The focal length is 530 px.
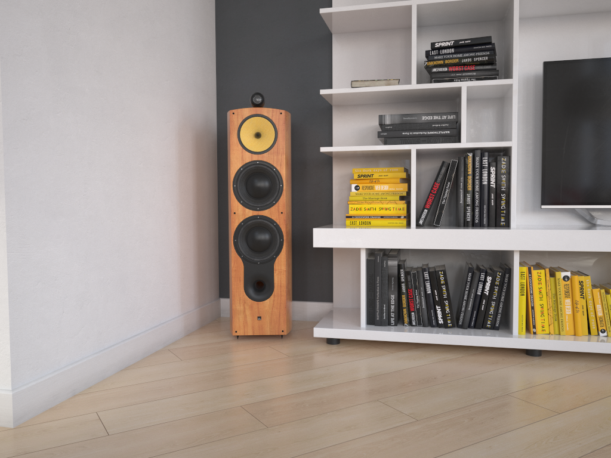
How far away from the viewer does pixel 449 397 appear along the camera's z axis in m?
1.64

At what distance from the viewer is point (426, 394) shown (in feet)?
5.47

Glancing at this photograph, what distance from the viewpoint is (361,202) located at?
2.39 meters

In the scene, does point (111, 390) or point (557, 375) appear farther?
point (557, 375)

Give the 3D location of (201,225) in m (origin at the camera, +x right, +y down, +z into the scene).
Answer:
(-0.51, -0.02, 2.61)

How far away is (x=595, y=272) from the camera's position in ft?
7.79

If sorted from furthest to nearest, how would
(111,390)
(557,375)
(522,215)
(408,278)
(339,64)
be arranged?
1. (339,64)
2. (522,215)
3. (408,278)
4. (557,375)
5. (111,390)

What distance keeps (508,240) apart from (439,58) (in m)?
0.83

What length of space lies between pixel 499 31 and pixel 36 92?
6.41 ft

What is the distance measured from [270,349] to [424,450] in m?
1.00

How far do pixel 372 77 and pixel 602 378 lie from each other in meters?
1.61

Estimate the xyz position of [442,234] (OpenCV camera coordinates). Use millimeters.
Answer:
(540, 20, 2087)

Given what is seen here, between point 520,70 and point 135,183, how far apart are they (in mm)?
1759

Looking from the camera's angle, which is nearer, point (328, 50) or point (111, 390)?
point (111, 390)

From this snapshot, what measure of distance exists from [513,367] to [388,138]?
41.3 inches

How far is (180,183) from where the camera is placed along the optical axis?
7.86ft

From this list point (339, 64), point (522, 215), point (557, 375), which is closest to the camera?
point (557, 375)

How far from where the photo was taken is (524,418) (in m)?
1.48

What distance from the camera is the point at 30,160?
1507mm

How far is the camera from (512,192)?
2158 millimetres

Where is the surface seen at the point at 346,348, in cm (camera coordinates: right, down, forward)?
(17, 50, 220)

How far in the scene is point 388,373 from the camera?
6.17 feet

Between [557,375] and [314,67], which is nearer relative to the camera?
[557,375]
